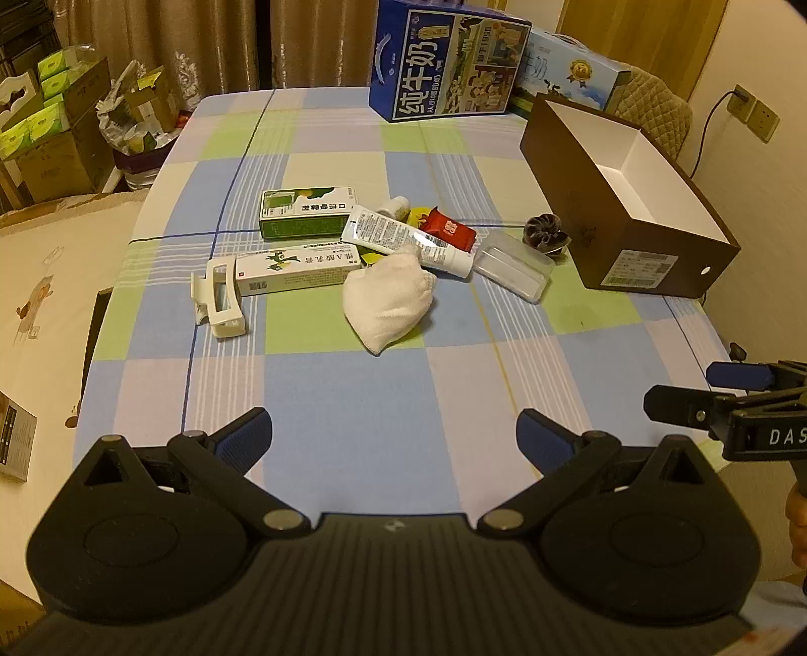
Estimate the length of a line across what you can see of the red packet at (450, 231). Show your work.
Actual size ≈ 6.4 cm
Opposite edges: (426, 217), (472, 245)
Size in the image = sqrt((472 - 426)^2 + (245 - 217)^2) = 54 px
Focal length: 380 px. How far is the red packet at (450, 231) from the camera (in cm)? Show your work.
Distance from the camera = focal length * actual size / size in the image = 380 * 6.4 / 54 = 45.0 cm
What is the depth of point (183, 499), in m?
0.06
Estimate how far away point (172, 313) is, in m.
0.34
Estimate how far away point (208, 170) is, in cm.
48.2
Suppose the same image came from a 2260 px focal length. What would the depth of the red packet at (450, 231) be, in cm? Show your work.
Distance from the camera = focal length * actual size / size in the image = 2260 * 6.4 / 54 = 267.9 cm
